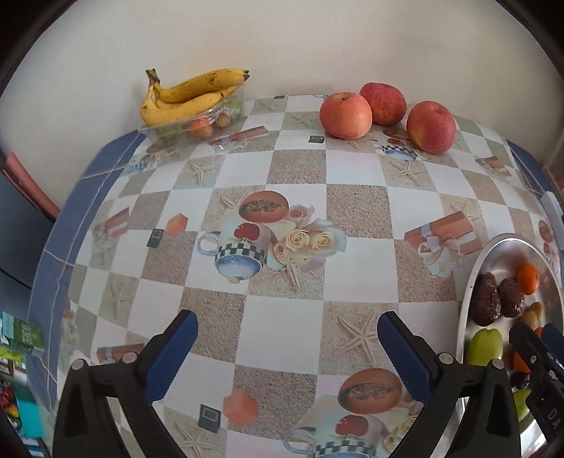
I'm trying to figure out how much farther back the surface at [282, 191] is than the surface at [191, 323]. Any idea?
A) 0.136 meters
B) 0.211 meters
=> A
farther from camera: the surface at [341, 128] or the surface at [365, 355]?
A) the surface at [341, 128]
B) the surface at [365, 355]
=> A
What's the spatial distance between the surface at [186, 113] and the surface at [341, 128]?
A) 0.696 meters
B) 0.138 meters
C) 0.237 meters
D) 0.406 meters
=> C
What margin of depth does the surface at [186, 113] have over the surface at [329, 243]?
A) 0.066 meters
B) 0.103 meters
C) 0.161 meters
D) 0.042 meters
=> A
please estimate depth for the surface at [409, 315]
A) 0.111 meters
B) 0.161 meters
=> B
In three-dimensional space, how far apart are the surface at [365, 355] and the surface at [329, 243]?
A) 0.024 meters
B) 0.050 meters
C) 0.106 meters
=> C
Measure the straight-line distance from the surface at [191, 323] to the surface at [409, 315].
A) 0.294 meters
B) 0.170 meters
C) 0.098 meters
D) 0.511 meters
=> B
